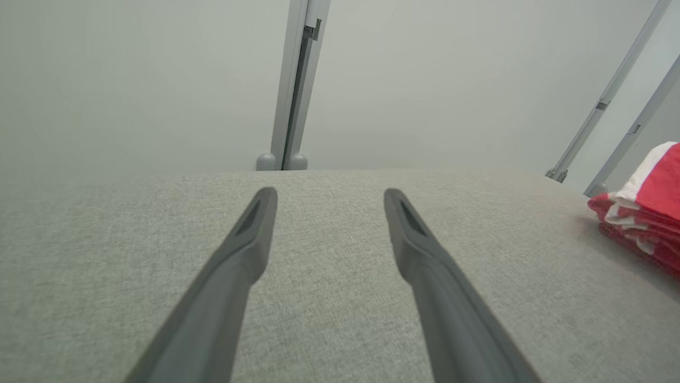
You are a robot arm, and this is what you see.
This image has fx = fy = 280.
Prompt: How far does the camera sit from point x=620, y=323, in inches? Roughly is fine.
Response: 8

Prompt: How far does the camera sit from point x=87, y=332, in inches? Roughly is fine.
Response: 5

Prompt: How far does the camera sit from point x=302, y=22, in inches? Roughly is fine.
Response: 18

Prompt: How far does the camera sit from point x=147, y=18, in inches? Roughly is fine.
Response: 15

Prompt: How far does the camera sit from point x=393, y=203, in inches? Roughly is fine.
Response: 4

Prompt: How far does the camera sit from point x=350, y=360, in inches? Roughly is fine.
Response: 5

